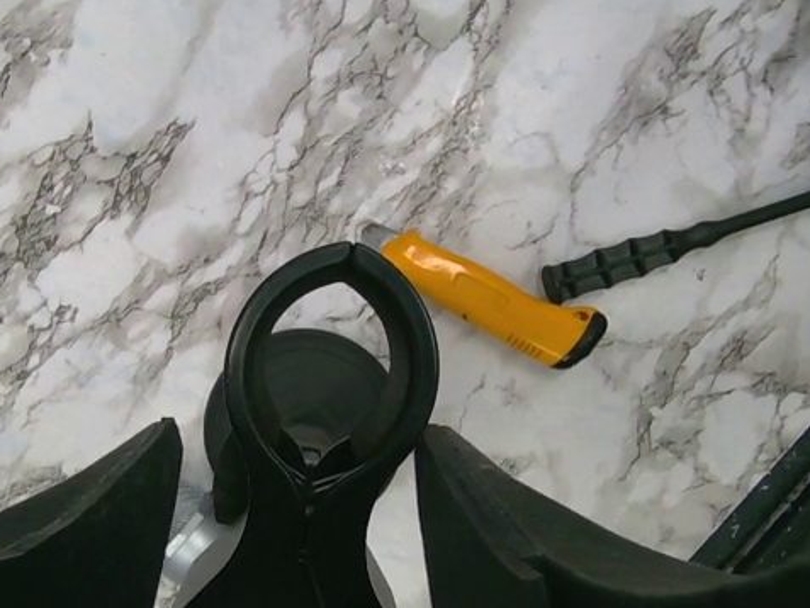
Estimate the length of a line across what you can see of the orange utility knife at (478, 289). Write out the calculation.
Physical span ~ 2.9 cm
Endpoints: (466, 319), (488, 269)
Span in pixels = sqrt((488 - 466)**2 + (319 - 269)**2) = 55 px
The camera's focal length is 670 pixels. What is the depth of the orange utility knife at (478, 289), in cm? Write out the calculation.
Depth = focal length * physical span / span in pixels = 670 * 2.9 / 55 = 35.3 cm
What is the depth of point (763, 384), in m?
0.38
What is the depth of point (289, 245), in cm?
37.3
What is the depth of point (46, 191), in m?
0.37
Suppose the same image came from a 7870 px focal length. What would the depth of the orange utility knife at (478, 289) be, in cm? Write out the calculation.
Depth = focal length * physical span / span in pixels = 7870 * 2.9 / 55 = 415.0 cm
